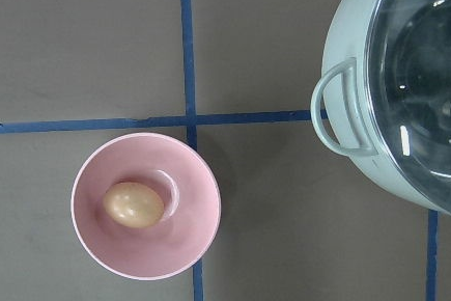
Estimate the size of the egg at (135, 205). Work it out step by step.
Real span ≈ 5.7 cm
Edges: (106, 191), (160, 218)
Apparent span = √((160 − 106)² + (218 − 191)²) = 60 px
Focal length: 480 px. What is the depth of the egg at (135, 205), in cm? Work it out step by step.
Distance = focal length × real span ÷ apparent span = 480 × 5.7 ÷ 60 = 45.6 cm
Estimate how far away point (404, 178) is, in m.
0.346
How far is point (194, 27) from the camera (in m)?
0.458
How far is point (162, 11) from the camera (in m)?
0.457
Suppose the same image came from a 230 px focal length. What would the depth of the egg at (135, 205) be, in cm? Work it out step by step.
Distance = focal length × real span ÷ apparent span = 230 × 5.7 ÷ 60 = 21.9 cm
